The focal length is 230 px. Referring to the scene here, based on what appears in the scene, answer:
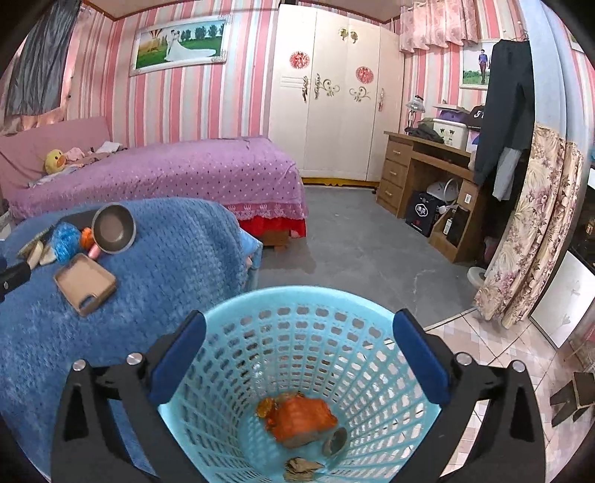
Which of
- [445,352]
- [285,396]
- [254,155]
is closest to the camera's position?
[445,352]

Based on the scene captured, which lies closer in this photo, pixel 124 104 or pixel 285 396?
pixel 285 396

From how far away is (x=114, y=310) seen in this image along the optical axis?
0.637 feet

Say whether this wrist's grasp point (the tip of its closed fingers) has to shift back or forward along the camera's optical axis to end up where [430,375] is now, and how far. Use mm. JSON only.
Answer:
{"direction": "back", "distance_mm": 64}

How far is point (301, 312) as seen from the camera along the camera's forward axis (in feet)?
0.903

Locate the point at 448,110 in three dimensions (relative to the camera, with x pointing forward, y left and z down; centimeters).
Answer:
(142.1, -130.7, -116.7)

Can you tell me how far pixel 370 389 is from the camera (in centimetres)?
25.4

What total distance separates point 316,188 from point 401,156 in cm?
101.6

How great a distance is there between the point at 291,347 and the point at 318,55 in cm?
263.2

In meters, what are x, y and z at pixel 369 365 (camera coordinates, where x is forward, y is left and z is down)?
(0.257, -0.092, 0.158)

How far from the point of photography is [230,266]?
41.6cm

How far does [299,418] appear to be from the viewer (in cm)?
26.1

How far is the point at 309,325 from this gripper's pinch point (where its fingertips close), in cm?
16.6

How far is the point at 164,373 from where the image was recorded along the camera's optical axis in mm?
62

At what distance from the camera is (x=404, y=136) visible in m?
1.652

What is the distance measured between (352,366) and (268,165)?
0.919m

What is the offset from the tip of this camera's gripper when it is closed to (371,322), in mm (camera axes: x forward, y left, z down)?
(117, -84, 55)

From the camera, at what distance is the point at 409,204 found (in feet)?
5.908

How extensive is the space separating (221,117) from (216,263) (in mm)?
2758

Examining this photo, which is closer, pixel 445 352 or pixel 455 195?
pixel 445 352

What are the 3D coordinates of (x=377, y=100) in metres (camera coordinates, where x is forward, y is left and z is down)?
(2.175, -0.926, -1.678)

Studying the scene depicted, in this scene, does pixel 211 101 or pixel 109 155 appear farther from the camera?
pixel 211 101

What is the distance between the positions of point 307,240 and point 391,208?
1048mm

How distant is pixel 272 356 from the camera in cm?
29.6

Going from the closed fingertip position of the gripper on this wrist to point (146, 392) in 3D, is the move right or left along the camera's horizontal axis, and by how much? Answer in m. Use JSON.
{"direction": "left", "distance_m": 0.048}

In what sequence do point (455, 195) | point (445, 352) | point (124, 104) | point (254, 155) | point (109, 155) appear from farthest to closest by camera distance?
1. point (124, 104)
2. point (109, 155)
3. point (455, 195)
4. point (254, 155)
5. point (445, 352)

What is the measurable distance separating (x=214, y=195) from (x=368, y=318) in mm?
925
